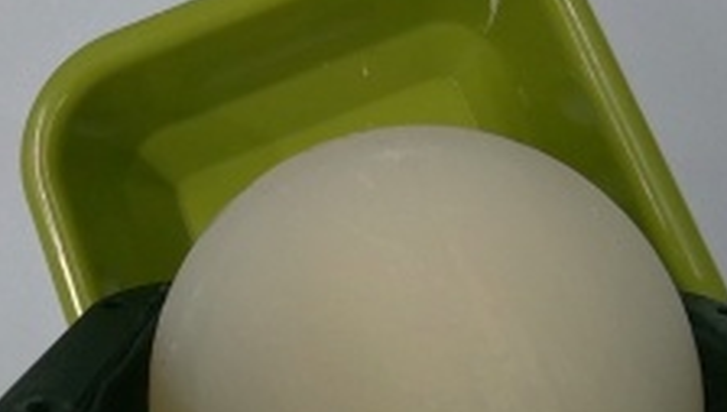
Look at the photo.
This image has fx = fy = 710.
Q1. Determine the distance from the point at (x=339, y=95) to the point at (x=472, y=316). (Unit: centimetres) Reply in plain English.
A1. About 7.4 centimetres, straight-line.

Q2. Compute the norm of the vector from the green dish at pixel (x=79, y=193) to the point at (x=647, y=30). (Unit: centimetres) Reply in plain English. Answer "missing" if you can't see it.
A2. Somewhere around 11.3 centimetres.

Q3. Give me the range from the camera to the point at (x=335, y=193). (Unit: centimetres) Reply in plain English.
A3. I'd say 7.3 centimetres.

